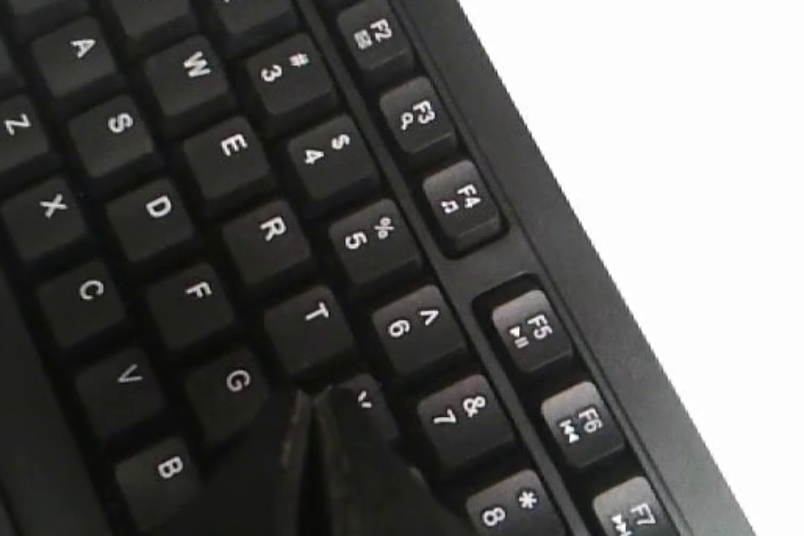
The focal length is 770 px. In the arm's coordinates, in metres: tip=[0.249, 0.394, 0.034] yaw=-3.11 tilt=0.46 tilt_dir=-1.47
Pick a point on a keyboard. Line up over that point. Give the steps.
Keyboard: at (141, 177)
Spot straight below the gripper: (312, 462)
Offset right in the image ≈ -0.036 m
Offset up in the image ≈ 0.055 m
Image right, in the arm's axes = (cos(yaw), sin(yaw)) = (cos(-3.11), sin(-3.11)) = (-1.000, -0.032)
Image up, in the arm's axes = (-sin(yaw), cos(yaw)) = (0.032, -1.000)
Move = offset right · image right + offset up · image up = -0.036 · (-1.000, -0.032) + 0.055 · (0.032, -1.000) = (0.038, -0.054) m
Goal = tip + move = (0.249, 0.394) + (0.038, -0.054) = (0.287, 0.340) m
Length of the move = √(0.038² + (-0.054)²) = 0.066 m
Lined up to begin with (within 0.02 m)? 0.066 ≥ 0.02, so no
